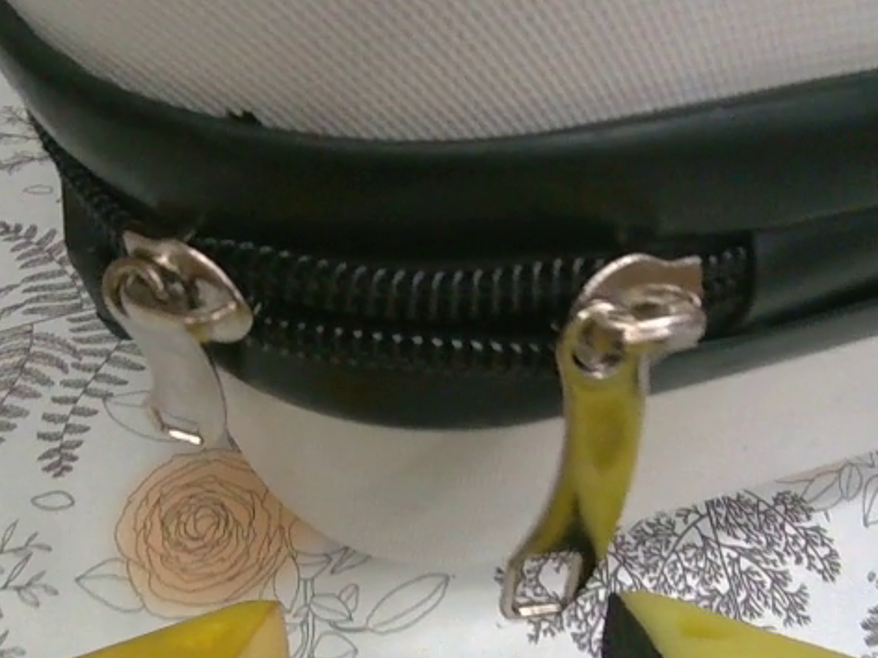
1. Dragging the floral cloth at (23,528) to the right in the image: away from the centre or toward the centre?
toward the centre
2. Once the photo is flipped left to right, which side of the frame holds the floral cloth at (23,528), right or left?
right
